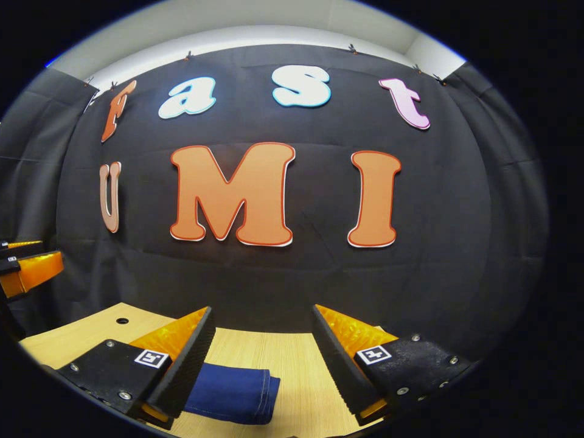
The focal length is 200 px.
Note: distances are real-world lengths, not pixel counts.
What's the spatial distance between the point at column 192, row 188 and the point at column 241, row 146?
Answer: 19 cm
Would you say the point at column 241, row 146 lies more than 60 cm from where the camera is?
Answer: no
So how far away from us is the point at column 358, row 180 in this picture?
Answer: 51 cm
